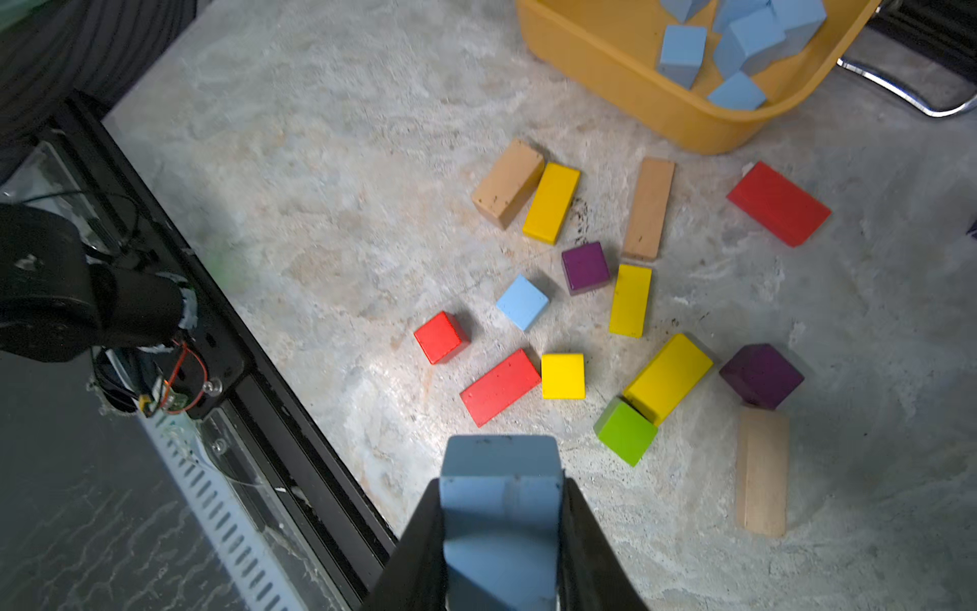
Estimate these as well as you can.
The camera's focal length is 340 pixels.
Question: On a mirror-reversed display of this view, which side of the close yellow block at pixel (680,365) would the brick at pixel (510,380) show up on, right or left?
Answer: Right.

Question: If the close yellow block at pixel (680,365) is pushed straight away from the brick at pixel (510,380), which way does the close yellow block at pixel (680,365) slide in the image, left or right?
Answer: Right.

